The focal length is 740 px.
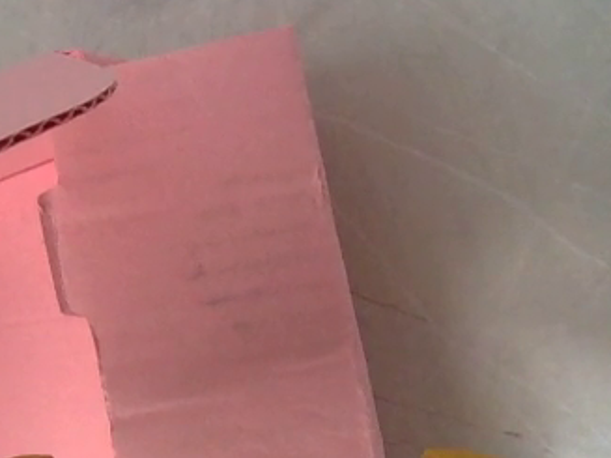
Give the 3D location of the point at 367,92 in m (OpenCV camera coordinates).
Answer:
(0.011, -0.024, 0.132)

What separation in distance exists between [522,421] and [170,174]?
0.229ft

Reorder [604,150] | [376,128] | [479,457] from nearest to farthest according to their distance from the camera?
[479,457], [604,150], [376,128]

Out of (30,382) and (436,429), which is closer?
(436,429)

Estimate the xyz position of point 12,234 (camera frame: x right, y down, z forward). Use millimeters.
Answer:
(-83, 2, 200)

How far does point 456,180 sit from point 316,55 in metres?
0.036

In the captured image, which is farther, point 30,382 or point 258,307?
point 30,382

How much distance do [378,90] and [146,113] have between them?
4.5 cm

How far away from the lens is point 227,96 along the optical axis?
104 millimetres

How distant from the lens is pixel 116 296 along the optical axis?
105 millimetres

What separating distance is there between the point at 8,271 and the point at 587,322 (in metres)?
0.155

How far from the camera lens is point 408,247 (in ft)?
0.433

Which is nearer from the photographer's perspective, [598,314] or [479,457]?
[479,457]

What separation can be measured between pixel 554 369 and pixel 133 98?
3.04 inches

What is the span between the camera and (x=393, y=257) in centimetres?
13.4

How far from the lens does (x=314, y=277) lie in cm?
10.2

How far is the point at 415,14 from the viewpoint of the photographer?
125 millimetres

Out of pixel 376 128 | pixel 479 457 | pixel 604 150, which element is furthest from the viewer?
pixel 376 128

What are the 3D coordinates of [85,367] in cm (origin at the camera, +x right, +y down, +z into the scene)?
(-5.8, 3.6, 18.8)

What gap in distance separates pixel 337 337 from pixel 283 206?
0.064 ft

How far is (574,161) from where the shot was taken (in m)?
0.113

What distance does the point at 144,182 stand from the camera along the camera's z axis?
0.344 feet

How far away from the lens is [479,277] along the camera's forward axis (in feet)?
0.410
